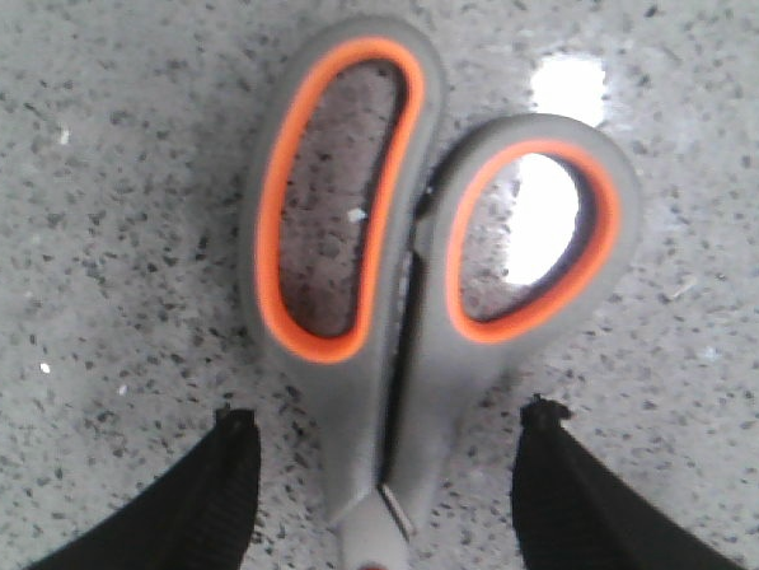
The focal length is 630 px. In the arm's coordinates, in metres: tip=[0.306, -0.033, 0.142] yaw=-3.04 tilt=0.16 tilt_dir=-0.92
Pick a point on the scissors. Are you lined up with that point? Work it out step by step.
Scissors: pixel (361, 375)
Where the gripper would land: (393, 416)
Gap right in the picture ≈ -0.007 m
Gap up in the picture ≈ 0.009 m
Picture right, in the arm's axes = (cos(yaw), sin(yaw)) = (cos(-3.04), sin(-3.04)) = (-0.995, -0.101)
Picture up, in the arm's axes = (-sin(yaw), cos(yaw)) = (0.101, -0.995)
Move = gap right × picture right + gap up × picture up = -0.007 × (-0.995, -0.101) + 0.009 × (0.101, -0.995) = (0.008, -0.008) m
Target = tip + move = (0.306, -0.033) + (0.008, -0.008) = (0.314, -0.041) m
Length of the move = √(0.008² + (-0.008)²) = 0.011 m
Lined up (within 0.02 m)? 0.011 < 0.02, so yes
